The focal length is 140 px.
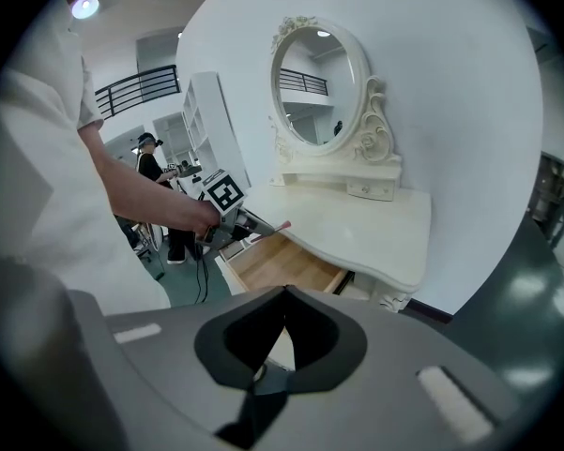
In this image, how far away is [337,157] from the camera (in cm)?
58.6

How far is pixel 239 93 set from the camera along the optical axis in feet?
2.854

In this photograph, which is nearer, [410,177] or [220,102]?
[410,177]

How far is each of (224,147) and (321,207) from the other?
125.1cm

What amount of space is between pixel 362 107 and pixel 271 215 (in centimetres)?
54.6

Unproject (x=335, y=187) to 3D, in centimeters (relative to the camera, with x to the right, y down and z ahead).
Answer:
(25.2, -18.2, 62.8)

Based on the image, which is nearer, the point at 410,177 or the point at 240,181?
the point at 410,177

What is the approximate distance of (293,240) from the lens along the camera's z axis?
40.8 centimetres

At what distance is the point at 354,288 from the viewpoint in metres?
0.381

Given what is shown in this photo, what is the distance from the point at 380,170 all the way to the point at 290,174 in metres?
0.502

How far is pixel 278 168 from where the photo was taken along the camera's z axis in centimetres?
91.5

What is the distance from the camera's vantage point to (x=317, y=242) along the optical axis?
1.162ft

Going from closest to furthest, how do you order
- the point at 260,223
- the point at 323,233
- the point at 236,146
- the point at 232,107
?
the point at 260,223, the point at 323,233, the point at 232,107, the point at 236,146

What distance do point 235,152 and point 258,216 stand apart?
111.0 cm

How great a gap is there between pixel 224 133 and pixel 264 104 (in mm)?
626

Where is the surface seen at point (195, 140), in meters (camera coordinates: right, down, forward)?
(-1.140, -1.104, 1.526)

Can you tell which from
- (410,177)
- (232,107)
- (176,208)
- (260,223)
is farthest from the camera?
(232,107)

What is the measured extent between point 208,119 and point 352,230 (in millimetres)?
1507

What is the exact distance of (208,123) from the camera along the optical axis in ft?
3.519

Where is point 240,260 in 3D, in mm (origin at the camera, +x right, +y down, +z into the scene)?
(-149, 126, 498)

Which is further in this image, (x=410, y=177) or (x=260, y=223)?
(x=410, y=177)

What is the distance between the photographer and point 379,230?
1.063 feet

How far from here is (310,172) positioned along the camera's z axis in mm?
627
